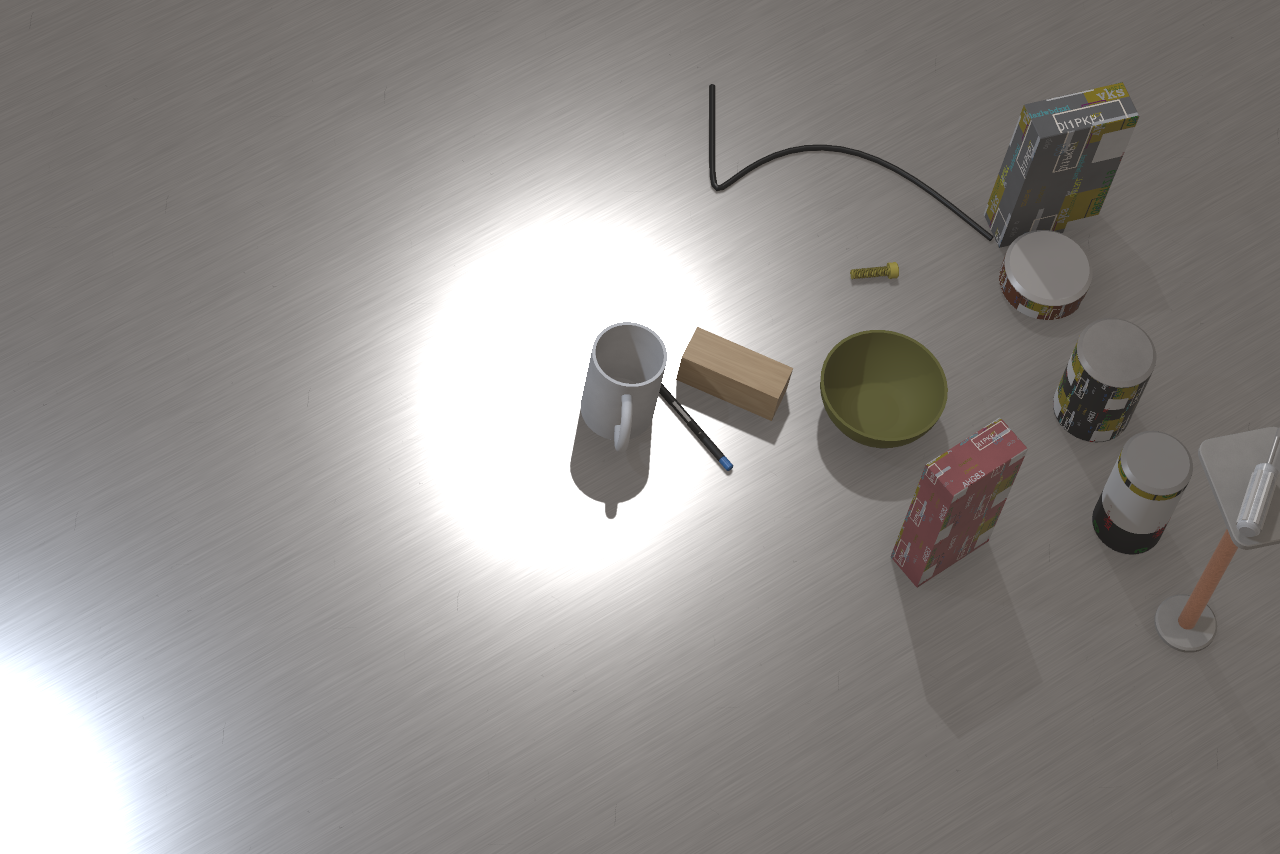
Q: Report the depth value at the bowl @ (883, 388). I need it in m. Leave out the unit.
A: 3.45
Q: Report the depth value at the bolt @ (876, 271). I need it in m. Leave out the unit.
A: 3.51
Q: Report the depth value at the mug @ (623, 382). I need it in m. Leave out the unit.
A: 3.42
Q: Report the depth value at point (1016, 745). I need it in m. Leave out the unit.
A: 3.29
Q: Report the depth value at point (917, 573). I need it in m. Leave out the unit.
A: 3.34
